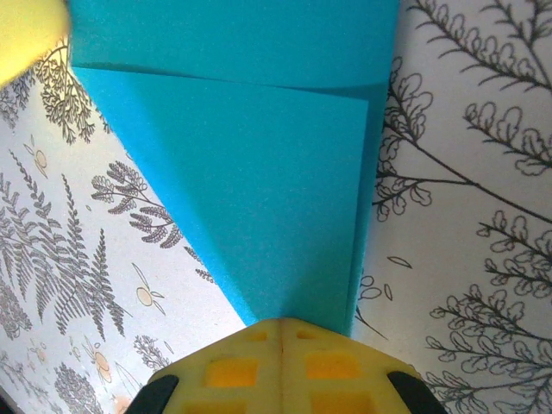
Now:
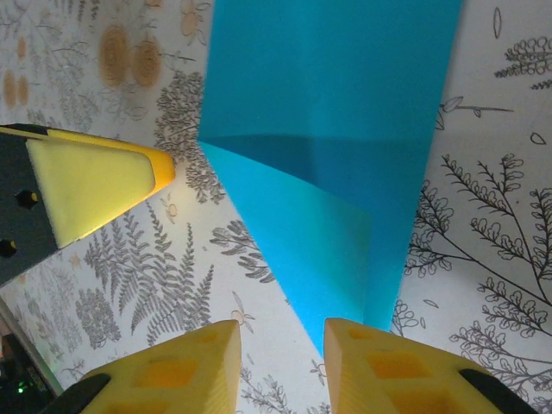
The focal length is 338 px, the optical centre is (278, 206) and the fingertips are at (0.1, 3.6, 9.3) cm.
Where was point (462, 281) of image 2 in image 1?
[451, 222]
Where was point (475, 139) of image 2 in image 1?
out of view
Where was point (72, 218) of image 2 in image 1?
out of view
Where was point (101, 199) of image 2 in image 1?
out of view
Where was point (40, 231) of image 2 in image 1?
out of view
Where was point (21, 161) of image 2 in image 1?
out of view
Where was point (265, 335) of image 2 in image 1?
[179, 317]
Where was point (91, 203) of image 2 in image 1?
out of view
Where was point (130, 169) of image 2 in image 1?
out of view
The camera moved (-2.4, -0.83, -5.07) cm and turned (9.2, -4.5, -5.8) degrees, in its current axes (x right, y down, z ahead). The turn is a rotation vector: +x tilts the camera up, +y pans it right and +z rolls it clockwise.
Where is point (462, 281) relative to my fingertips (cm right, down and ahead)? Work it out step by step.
In image 1: (451, 222)
Lens distortion: small
Without the rotation = (451, 222) rotated by (-9.2, 4.5, 5.8) degrees = (485, 300)
Shift in x = 485 - 462 = 23 px
Pixels from centre = 485 - 278 = 207 px
Depth = (focal length · move right - pixels from centre · move ahead) / shift = (338 · (-2.4) - 207 · (-5.07)) / 23 = (-811.2 - (-1049.49)) / 23 = 238.29 / 23 = 10.4 cm
Right of the camera = (x - centre x) · depth / focal length = (462 - 278) · 10.4 / 338 = 5.7 cm
Down from the camera = (y - centre y) · depth / focal length = (281 - 206) · 10.4 / 338 = 2.3 cm
From the fingertips = (right, down, depth) - fingertips = (5.7, 2.3, 10.4) - (0.1, 3.6, 9.3) = (5.6, -1.3, 1.1) cm
Between the fingers? no
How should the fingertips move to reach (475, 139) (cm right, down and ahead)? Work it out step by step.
In image 1: out of view, so can't triangulate
Depth ≈ 10.4 cm
Right of the camera = (x - centre x) · depth / focal length = (475 - 278) · 10.4 / 338 = 6.1 cm
Down from the camera = (y - centre y) · depth / focal length = (139 - 206) · 10.4 / 338 = -2.1 cm
From the fingertips = (right, down, depth) - fingertips = (6.1, -2.1, 10.4) - (0.1, 3.6, 9.3) = (6.0, -5.7, 1.1) cm
Between the fingers? no
